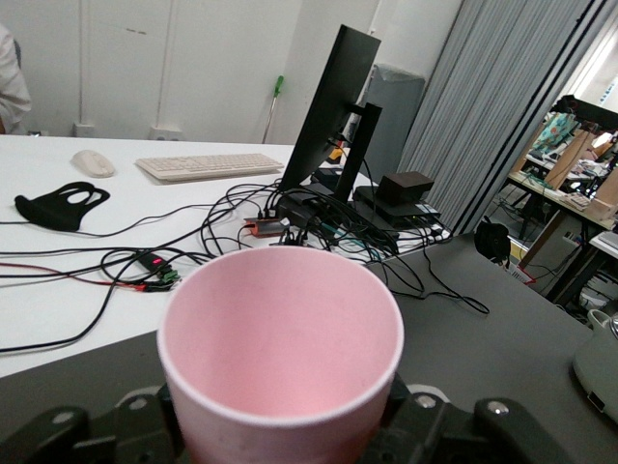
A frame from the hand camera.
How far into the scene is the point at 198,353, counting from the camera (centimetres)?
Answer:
Roughly 13.1 centimetres.
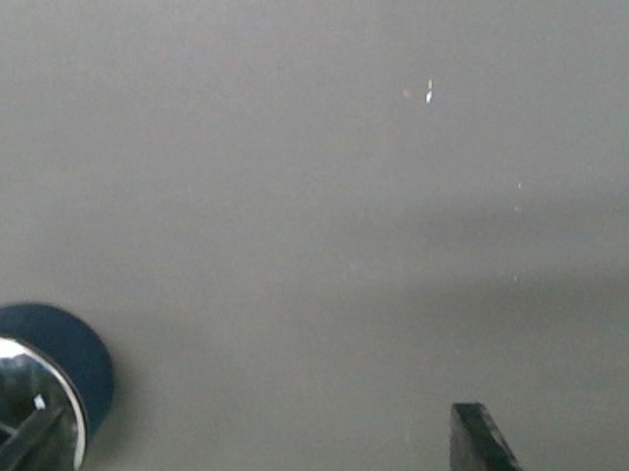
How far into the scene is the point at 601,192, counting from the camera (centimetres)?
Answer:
Roughly 57.0 centimetres.
